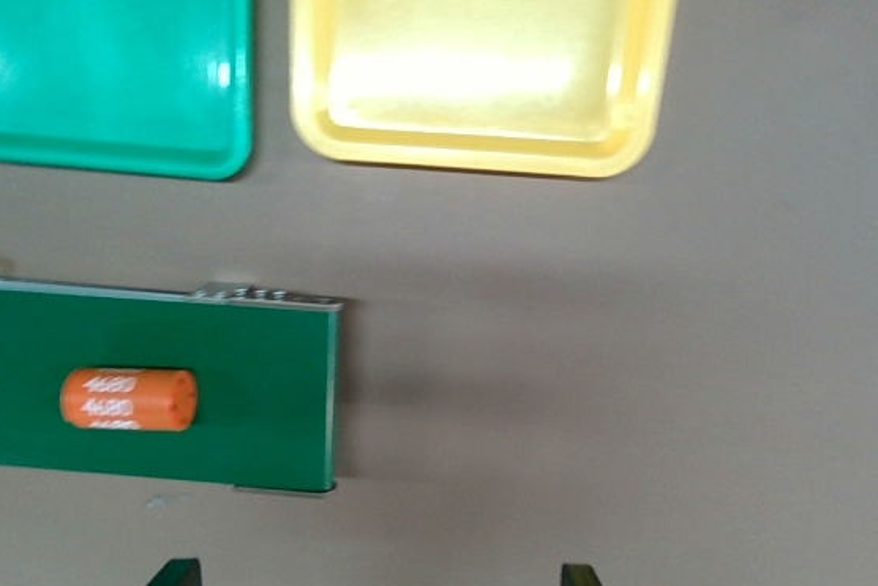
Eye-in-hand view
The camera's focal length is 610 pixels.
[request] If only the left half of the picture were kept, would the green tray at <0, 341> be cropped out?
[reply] No.
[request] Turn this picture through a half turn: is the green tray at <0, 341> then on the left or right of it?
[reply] Right.
